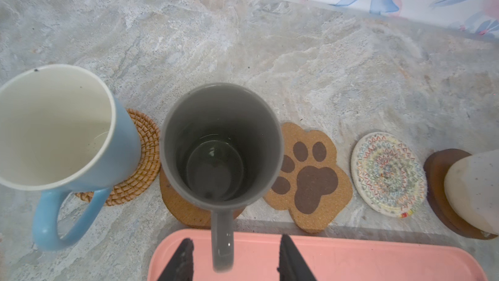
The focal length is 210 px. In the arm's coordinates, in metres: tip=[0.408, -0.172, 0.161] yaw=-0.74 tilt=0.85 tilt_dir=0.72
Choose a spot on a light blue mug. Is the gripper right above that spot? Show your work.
Light blue mug: at (57, 142)
Where the gripper would land: (223, 242)
Error right in the picture ~ -0.146 m
Error up in the picture ~ 0.074 m
Picture right, in the arm's axes = (cos(yaw), sin(yaw)) = (cos(-0.74), sin(-0.74)) = (0.738, -0.674)
Picture up, in the arm's axes = (-sin(yaw), cos(yaw)) = (0.674, 0.738)
Move = error right * picture right + error up * picture up = -0.146 * (0.738, -0.674) + 0.074 * (0.674, 0.738) = (-0.058, 0.153) m
Target = tip + move = (0.408, -0.172) + (-0.058, 0.153) = (0.350, -0.019) m
Length of the move = sqrt((-0.058)**2 + 0.153**2) = 0.164 m
Lined up (within 0.02 m)? 0.164 >= 0.02, so no
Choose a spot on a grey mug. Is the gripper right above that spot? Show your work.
Grey mug: at (222, 144)
Where the gripper would land: (223, 242)
Error right in the picture ~ 0.007 m
Error up in the picture ~ 0.087 m
Picture right, in the arm's axes = (cos(yaw), sin(yaw)) = (cos(-0.74), sin(-0.74)) = (0.738, -0.674)
Picture up, in the arm's axes = (-sin(yaw), cos(yaw)) = (0.674, 0.738)
Move = error right * picture right + error up * picture up = 0.007 * (0.738, -0.674) + 0.087 * (0.674, 0.738) = (0.064, 0.059) m
Target = tip + move = (0.408, -0.172) + (0.064, 0.059) = (0.472, -0.113) m
Length of the move = sqrt(0.064**2 + 0.059**2) = 0.087 m
Lined up (within 0.02 m)? 0.087 >= 0.02, so no
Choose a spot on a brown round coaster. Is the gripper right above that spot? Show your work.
Brown round coaster: at (437, 165)
Where the gripper would land: (223, 242)
Error right in the picture ~ 0.303 m
Error up in the picture ~ 0.073 m
Picture right, in the arm's axes = (cos(yaw), sin(yaw)) = (cos(-0.74), sin(-0.74)) = (0.738, -0.674)
Picture up, in the arm's axes = (-sin(yaw), cos(yaw)) = (0.674, 0.738)
Move = error right * picture right + error up * picture up = 0.303 * (0.738, -0.674) + 0.073 * (0.674, 0.738) = (0.273, -0.150) m
Target = tip + move = (0.408, -0.172) + (0.273, -0.150) = (0.681, -0.322) m
Length of the move = sqrt(0.273**2 + (-0.150)**2) = 0.311 m
Lined up (within 0.02 m)? 0.311 >= 0.02, so no
